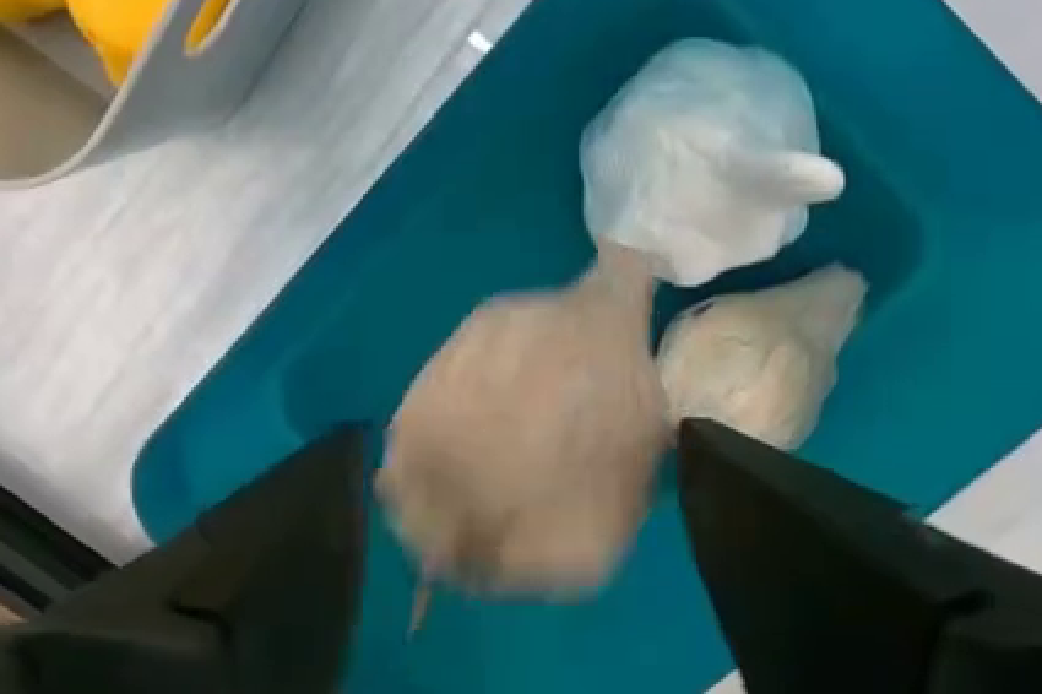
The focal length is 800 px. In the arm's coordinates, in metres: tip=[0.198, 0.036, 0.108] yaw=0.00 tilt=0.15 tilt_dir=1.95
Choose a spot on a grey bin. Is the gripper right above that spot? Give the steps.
Grey bin: pixel (45, 121)
Spot straight below the gripper: (520, 456)
Gap right in the image ≈ -0.109 m
Gap up in the image ≈ 0.051 m
Image right, in the arm's axes = (cos(yaw), sin(yaw)) = (cos(0.00), sin(0.00)) = (1.000, 0.000)
Image up, in the arm's axes = (-sin(yaw), cos(yaw)) = (0.000, 1.000)
Move = gap right · image right + gap up · image up = -0.109 · (1.000, 0.000) + 0.051 · (0.000, 1.000) = (-0.109, 0.051) m
Target = tip + move = (0.198, 0.036) + (-0.109, 0.051) = (0.089, 0.087) m
Distance to move = √((-0.109)² + 0.051²) = 0.120 m
Lined up (within 0.02 m)? 0.120 ≥ 0.02, so no
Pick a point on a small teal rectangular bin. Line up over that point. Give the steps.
Small teal rectangular bin: pixel (1006, 246)
Spot straight below the gripper: (520, 456)
Gap right in the image ≈ 0.132 m
Gap up in the image ≈ 0.019 m
Image right, in the arm's axes = (cos(yaw), sin(yaw)) = (cos(0.00), sin(0.00)) = (1.000, 0.000)
Image up, in the arm's axes = (-sin(yaw), cos(yaw)) = (0.000, 1.000)
Move = gap right · image right + gap up · image up = 0.132 · (1.000, 0.000) + 0.019 · (0.000, 1.000) = (0.132, 0.019) m
Target = tip + move = (0.198, 0.036) + (0.132, 0.019) = (0.330, 0.055) m
Distance to move = √(0.132² + 0.019²) = 0.133 m
Lined up before the move (within 0.02 m)? 0.133 ≥ 0.02, so no
